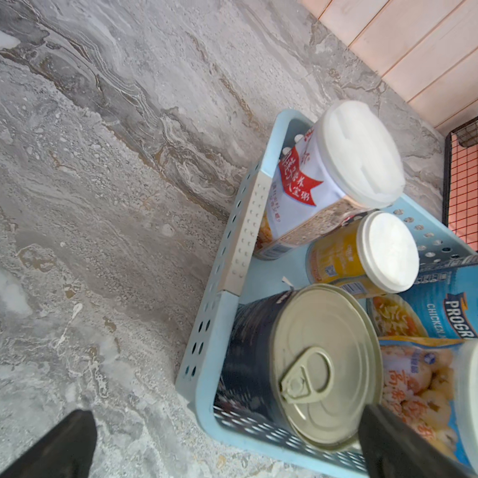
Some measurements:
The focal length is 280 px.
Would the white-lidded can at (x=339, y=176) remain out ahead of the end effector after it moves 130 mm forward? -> no
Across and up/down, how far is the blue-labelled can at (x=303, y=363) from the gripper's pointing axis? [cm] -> right: 4.0 cm; down: 2.8 cm
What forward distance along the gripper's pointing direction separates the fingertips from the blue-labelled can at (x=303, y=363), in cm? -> 4.7 cm
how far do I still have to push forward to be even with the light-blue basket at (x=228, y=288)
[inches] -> 3.0 in
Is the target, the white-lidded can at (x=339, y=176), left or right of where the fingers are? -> right
